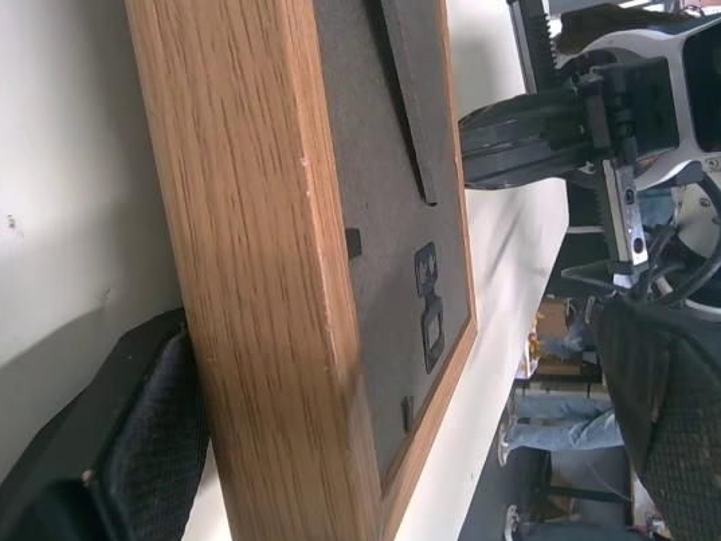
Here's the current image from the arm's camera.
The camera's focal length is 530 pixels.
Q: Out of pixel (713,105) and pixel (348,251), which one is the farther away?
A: pixel (713,105)
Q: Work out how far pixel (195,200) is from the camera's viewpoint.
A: 2.9 inches
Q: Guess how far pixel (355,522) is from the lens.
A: 3.1 inches
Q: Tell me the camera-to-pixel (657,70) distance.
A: 7.4 inches
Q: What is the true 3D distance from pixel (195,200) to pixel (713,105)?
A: 7.2 inches
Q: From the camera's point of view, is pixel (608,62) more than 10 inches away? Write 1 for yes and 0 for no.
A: 0
